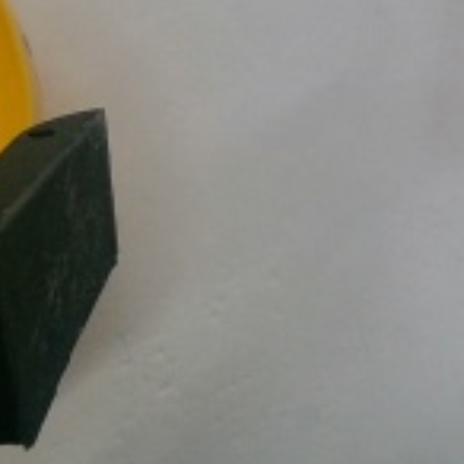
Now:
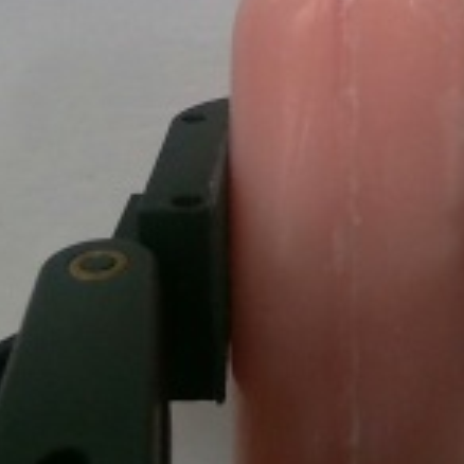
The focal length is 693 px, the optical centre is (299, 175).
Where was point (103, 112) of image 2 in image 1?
out of view
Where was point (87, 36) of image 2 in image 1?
out of view
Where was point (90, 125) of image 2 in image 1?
out of view
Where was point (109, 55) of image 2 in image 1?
out of view
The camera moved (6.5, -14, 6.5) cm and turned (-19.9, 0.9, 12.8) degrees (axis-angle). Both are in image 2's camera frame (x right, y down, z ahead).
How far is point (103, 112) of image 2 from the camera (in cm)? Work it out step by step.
Same point in image 1: out of view, so can't triangulate
Estimated depth ≈ 13.6 cm
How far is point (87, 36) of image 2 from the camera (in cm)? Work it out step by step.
Same point in image 1: out of view, so can't triangulate
Estimated depth ≈ 13.6 cm
